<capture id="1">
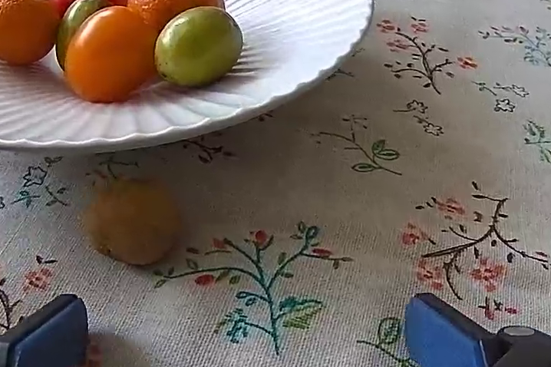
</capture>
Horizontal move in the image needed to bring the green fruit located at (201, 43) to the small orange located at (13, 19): left.
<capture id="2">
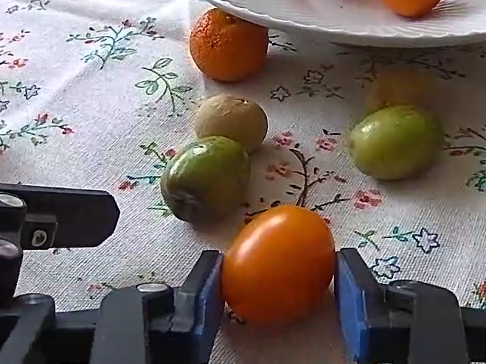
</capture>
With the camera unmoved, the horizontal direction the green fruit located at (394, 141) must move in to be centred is left.
